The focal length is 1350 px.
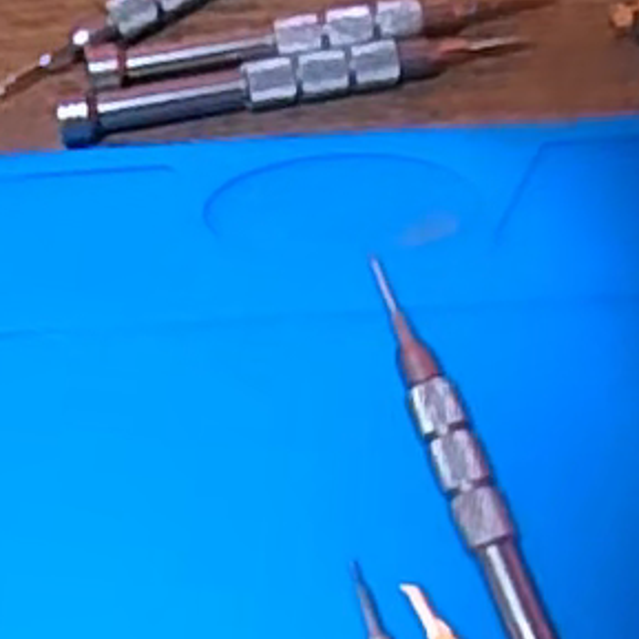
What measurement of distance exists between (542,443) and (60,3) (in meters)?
0.148

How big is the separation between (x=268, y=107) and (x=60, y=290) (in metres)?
0.060

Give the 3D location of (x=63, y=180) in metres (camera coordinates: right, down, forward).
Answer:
(-0.055, -0.030, 0.284)

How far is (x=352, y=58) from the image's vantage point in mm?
293

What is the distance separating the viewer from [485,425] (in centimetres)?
26.5

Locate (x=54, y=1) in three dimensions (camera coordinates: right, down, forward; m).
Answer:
(-0.061, -0.073, 0.307)

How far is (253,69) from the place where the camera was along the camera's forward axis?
0.954 feet

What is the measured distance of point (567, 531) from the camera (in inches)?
10.07

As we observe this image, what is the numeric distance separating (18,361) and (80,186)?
0.135ft

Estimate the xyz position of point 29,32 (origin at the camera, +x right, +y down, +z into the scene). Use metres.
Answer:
(-0.066, -0.066, 0.303)

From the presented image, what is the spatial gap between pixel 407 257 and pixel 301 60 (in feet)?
0.163

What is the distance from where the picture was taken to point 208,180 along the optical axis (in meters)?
0.285

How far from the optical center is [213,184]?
0.285 meters

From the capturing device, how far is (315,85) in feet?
0.956

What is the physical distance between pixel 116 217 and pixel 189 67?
0.124 ft

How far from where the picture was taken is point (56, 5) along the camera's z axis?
1.007ft

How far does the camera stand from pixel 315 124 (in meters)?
0.298
